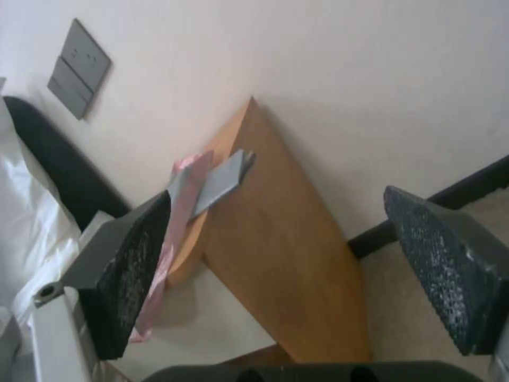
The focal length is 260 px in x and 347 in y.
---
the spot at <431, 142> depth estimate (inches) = 20.8
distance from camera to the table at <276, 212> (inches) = 17.8
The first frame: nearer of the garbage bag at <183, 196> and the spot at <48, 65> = garbage bag at <183, 196>
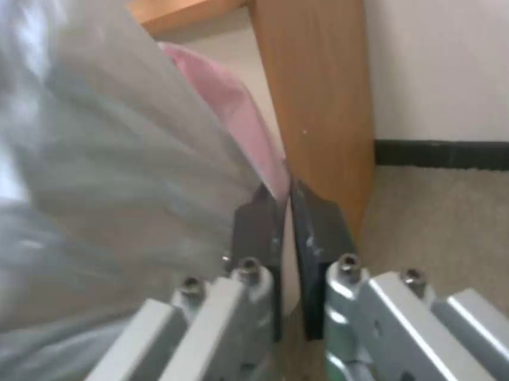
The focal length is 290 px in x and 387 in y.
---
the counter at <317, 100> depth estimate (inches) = 16.1
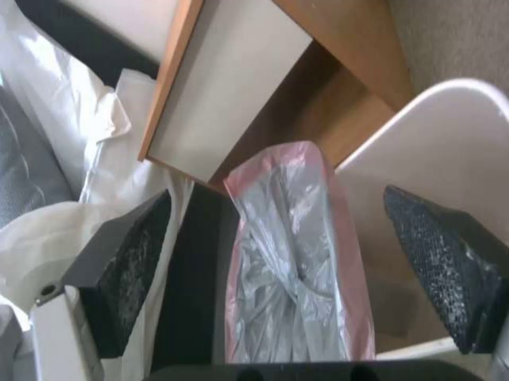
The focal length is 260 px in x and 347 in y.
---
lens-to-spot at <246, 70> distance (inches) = 16.3
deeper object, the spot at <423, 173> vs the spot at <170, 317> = spot at <170, 317>
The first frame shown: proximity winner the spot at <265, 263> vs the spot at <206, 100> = spot at <265, 263>
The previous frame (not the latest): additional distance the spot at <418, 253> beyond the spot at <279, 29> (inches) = 9.0
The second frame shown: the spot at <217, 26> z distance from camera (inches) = 12.4
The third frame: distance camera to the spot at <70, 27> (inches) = 26.9
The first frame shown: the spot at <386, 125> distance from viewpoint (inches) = 20.8
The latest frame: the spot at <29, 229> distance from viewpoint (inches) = 16.1
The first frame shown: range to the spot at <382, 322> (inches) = 22.3
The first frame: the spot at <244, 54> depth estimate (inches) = 19.8
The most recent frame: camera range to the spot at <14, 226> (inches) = 15.7
